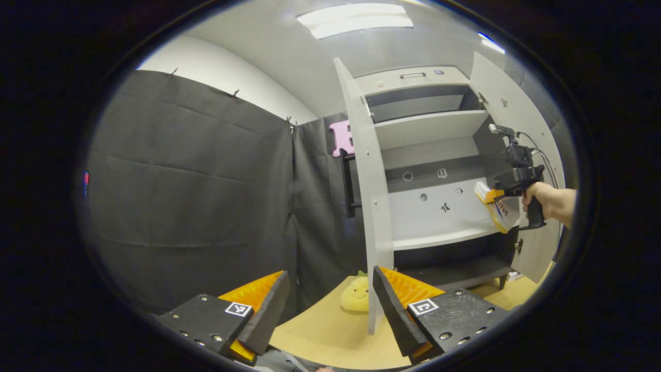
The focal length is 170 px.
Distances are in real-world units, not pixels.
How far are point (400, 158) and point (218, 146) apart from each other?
3.547 feet

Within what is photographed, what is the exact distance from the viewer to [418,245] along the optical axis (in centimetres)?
42.7

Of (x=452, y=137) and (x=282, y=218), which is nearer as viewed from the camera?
(x=452, y=137)

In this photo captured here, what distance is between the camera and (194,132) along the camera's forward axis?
692mm

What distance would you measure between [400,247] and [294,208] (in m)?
0.80

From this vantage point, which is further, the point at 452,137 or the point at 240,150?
the point at 240,150

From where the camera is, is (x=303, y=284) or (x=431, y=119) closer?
(x=431, y=119)

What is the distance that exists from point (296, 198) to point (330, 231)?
0.36m

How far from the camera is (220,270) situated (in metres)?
0.65

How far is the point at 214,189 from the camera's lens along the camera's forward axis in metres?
0.78

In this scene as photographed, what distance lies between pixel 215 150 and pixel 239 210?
46.1 cm

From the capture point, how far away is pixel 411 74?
52.9cm

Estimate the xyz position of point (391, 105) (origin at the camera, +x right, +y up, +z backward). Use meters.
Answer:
(0.305, 0.474, -0.700)

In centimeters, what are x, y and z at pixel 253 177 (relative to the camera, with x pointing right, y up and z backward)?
(-54.1, 8.0, -106.3)

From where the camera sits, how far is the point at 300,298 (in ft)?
3.08

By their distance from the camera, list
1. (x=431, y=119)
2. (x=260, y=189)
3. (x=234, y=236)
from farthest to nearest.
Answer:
(x=260, y=189) > (x=234, y=236) > (x=431, y=119)

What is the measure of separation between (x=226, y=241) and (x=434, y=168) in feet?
3.82

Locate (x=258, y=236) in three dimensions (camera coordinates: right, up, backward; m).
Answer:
(-0.466, -0.355, -0.959)

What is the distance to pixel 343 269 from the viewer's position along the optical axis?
2.772 feet

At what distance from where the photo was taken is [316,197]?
1.02 metres

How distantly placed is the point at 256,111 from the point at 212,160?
717mm

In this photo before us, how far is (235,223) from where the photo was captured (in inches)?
33.49

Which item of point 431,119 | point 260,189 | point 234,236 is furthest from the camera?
point 260,189
